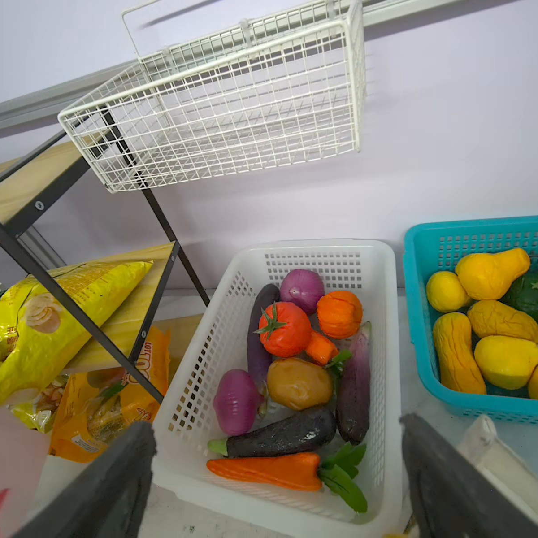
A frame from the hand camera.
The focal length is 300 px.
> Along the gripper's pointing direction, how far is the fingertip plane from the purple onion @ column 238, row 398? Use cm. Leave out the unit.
20.3
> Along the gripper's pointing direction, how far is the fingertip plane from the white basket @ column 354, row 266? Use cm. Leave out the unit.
36.8
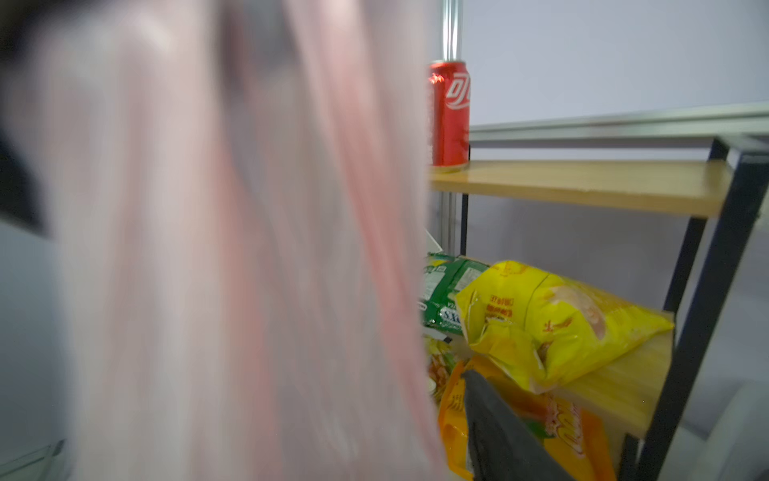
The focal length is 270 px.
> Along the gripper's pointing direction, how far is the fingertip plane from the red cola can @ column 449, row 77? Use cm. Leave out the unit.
28.0
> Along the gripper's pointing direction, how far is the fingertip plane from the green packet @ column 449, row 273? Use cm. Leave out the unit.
25.6
